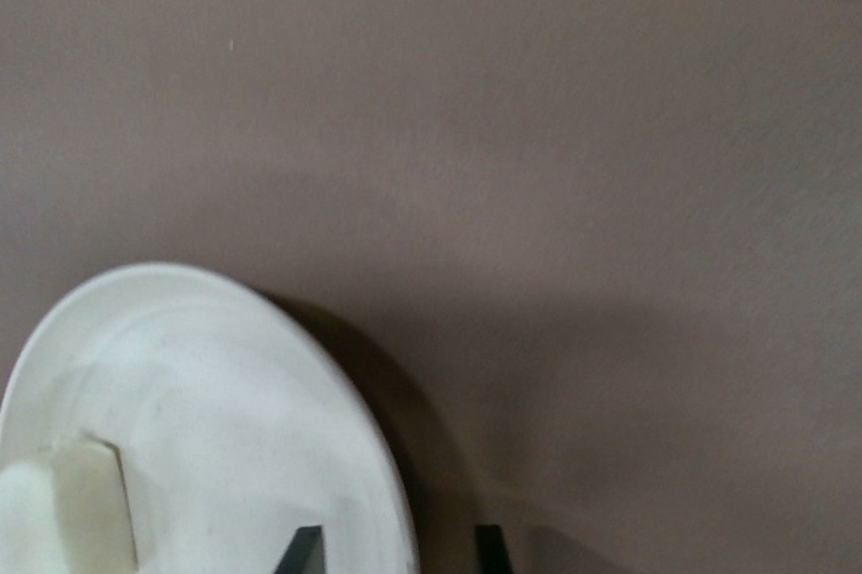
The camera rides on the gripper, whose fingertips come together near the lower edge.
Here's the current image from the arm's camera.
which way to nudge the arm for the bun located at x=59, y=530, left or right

left

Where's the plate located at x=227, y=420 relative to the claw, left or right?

left

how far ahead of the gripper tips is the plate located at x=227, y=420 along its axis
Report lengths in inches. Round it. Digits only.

2

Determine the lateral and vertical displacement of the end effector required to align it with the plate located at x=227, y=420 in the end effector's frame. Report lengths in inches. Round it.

left by 3; up by 1

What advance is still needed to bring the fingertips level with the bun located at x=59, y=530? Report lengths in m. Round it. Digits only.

0.04

